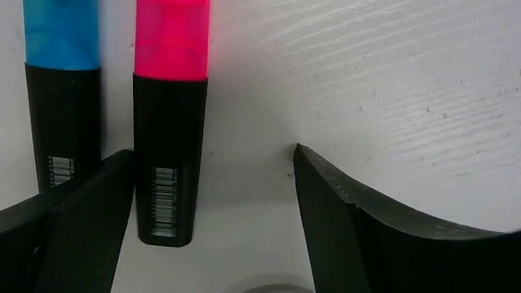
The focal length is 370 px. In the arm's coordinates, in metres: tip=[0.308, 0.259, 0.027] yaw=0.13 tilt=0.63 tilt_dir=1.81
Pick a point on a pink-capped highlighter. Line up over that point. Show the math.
Pink-capped highlighter: at (170, 152)
Spot straight below the gripper: (215, 154)
Gap right in the picture ≈ -0.014 m
Gap up in the picture ≈ 0.007 m
Picture right, in the arm's axes = (cos(yaw), sin(yaw)) = (cos(0.13), sin(0.13)) = (0.992, 0.130)
Picture up, in the arm's axes = (-sin(yaw), cos(yaw)) = (-0.130, 0.992)
Move = gap right · picture right + gap up · picture up = -0.014 · (0.992, 0.130) + 0.007 · (-0.130, 0.992) = (-0.015, 0.005) m
Target = tip + move = (0.308, 0.259) + (-0.015, 0.005) = (0.293, 0.264) m
Distance to move = √((-0.015)² + 0.005²) = 0.016 m
Already lined up (within 0.02 m)? 0.016 < 0.02, so yes
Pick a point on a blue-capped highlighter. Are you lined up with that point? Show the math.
Blue-capped highlighter: at (61, 106)
Spot straight below the gripper: (215, 154)
Gap right in the picture ≈ -0.052 m
Gap up in the picture ≈ 0.025 m
Picture right, in the arm's axes = (cos(yaw), sin(yaw)) = (cos(0.13), sin(0.13)) = (0.992, 0.130)
Picture up, in the arm's axes = (-sin(yaw), cos(yaw)) = (-0.130, 0.992)
Move = gap right · picture right + gap up · picture up = -0.052 · (0.992, 0.130) + 0.025 · (-0.130, 0.992) = (-0.055, 0.018) m
Target = tip + move = (0.308, 0.259) + (-0.055, 0.018) = (0.253, 0.277) m
Distance to move = √((-0.055)² + 0.018²) = 0.058 m
Lined up (within 0.02 m)? 0.058 ≥ 0.02, so no
